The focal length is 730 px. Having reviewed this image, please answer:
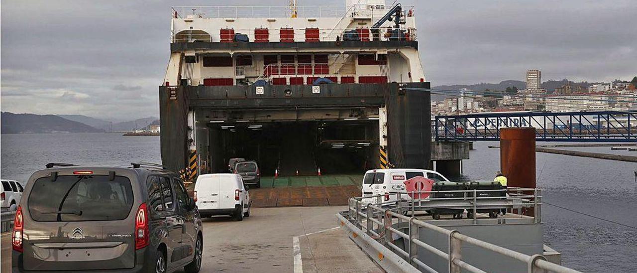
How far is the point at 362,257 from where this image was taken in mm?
13539

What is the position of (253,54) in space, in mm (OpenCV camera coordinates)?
(-3435, -4331, 38562)

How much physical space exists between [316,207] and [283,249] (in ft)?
43.0

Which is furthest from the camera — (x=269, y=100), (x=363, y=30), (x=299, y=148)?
(x=299, y=148)

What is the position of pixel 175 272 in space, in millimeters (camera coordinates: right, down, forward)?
(-2373, 2265, 12133)

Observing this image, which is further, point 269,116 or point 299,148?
point 299,148

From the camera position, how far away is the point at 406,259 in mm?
13414

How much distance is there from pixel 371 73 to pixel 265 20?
22.9ft

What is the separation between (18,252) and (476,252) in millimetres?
14532

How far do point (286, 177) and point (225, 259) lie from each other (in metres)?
29.4

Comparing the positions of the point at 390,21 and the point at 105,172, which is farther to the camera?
the point at 390,21

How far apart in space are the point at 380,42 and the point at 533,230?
18.1m

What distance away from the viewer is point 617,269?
75.4 ft

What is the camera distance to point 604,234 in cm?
3083

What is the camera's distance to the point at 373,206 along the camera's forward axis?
15.7m

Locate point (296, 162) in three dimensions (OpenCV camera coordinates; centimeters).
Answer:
(-158, 190, 5309)

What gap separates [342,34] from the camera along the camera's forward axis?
136 feet

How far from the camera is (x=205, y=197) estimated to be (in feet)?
77.4

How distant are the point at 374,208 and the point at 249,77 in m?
25.6

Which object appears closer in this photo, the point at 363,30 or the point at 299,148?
the point at 363,30

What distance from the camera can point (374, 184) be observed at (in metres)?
26.3

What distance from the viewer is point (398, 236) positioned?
19328 millimetres

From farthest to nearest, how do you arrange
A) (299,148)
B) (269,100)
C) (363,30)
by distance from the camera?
(299,148), (363,30), (269,100)
